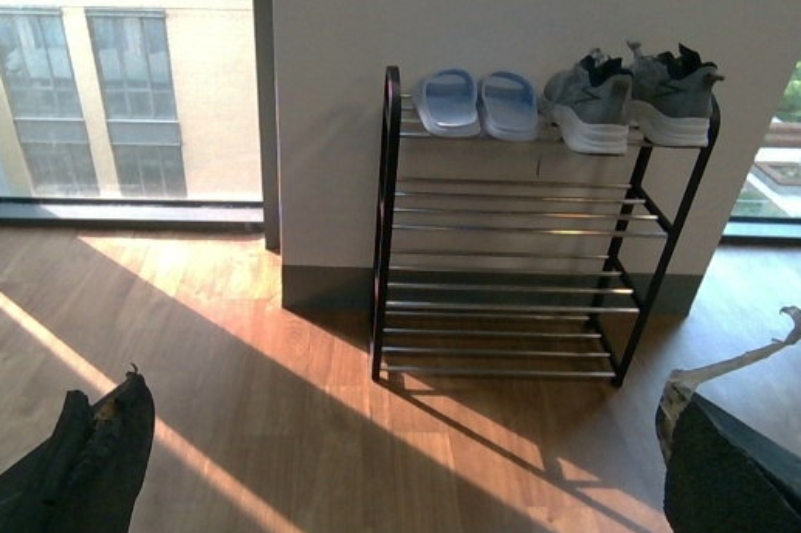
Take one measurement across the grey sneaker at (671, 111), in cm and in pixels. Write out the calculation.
True size ≈ 11.8 cm
Opposite edges: (669, 146), (675, 58)
Size in pixels = √((675 − 669)² + (146 − 58)²) = 88 px
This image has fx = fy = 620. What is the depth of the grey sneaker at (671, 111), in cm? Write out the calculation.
Distance from the camera = focal length × true size ÷ size in pixels = 620 × 11.8 ÷ 88 = 83.1 cm
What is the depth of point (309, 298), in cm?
131.3
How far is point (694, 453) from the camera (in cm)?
8.8
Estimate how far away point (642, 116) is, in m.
0.853
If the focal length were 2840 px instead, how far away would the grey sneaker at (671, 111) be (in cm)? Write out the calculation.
Distance from the camera = focal length × true size ÷ size in pixels = 2840 × 11.8 ÷ 88 = 380.8 cm
